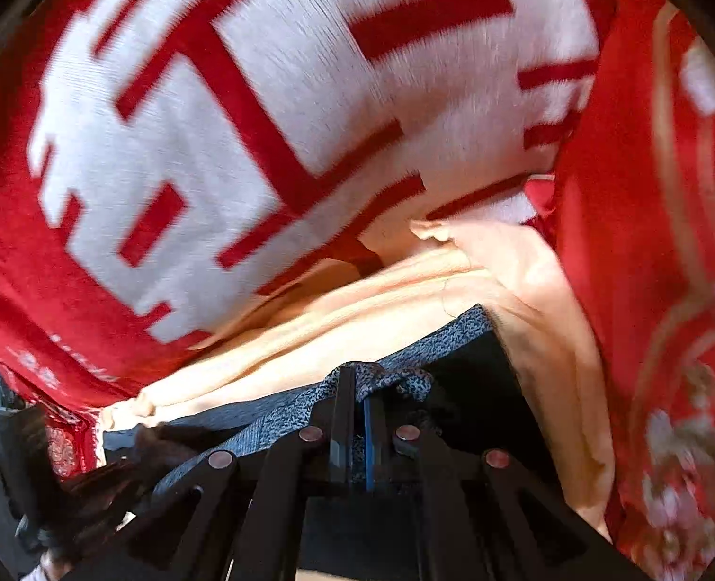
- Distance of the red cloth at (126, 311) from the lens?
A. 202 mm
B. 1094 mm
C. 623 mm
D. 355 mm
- A
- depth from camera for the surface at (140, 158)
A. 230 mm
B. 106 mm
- B
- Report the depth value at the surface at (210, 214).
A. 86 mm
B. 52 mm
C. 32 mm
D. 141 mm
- D
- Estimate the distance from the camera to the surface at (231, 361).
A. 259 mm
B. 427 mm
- A
